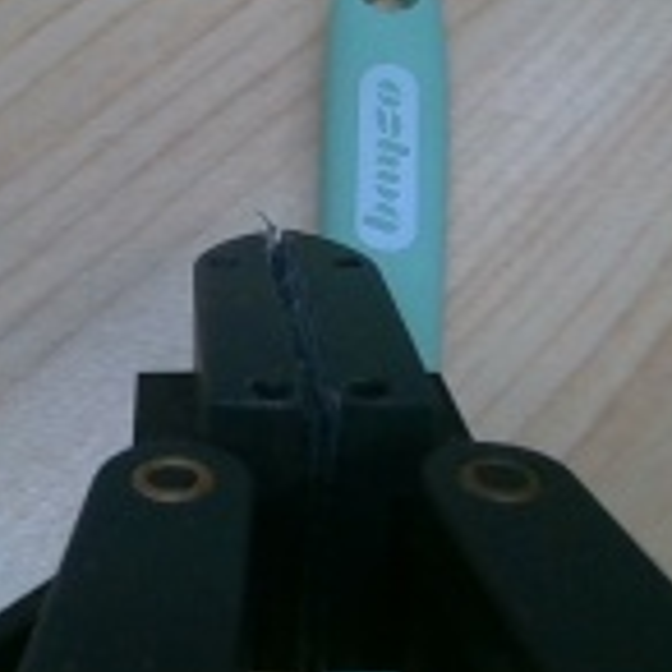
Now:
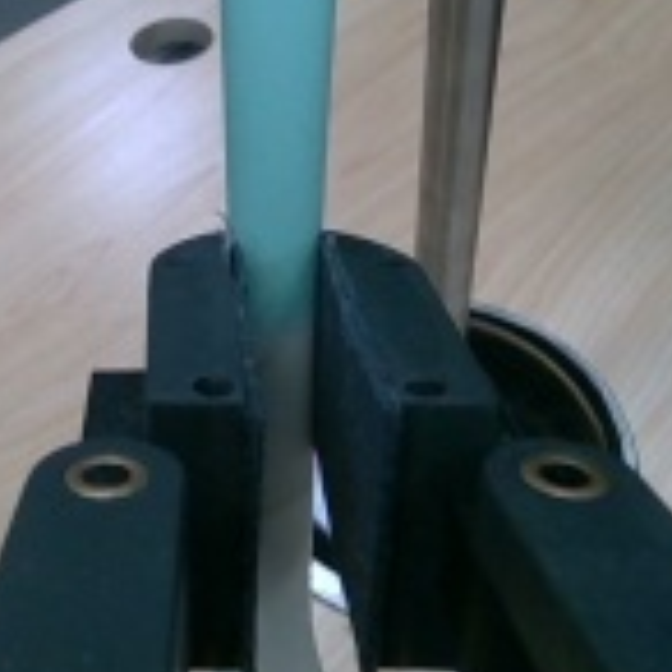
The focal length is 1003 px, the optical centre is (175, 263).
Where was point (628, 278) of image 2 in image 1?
out of view
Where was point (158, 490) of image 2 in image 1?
on the gripper
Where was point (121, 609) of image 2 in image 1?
on the gripper
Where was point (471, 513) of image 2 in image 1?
on the gripper
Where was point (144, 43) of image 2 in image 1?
out of view
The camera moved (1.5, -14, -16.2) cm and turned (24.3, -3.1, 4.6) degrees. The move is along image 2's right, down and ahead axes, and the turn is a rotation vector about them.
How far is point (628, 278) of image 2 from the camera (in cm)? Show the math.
Match in image 1: out of view, so can't triangulate
Depth ~ 42.3 cm
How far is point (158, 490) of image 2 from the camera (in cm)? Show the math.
Match in image 1: it moves with the camera, so can't triangulate
Depth ~ 7.0 cm
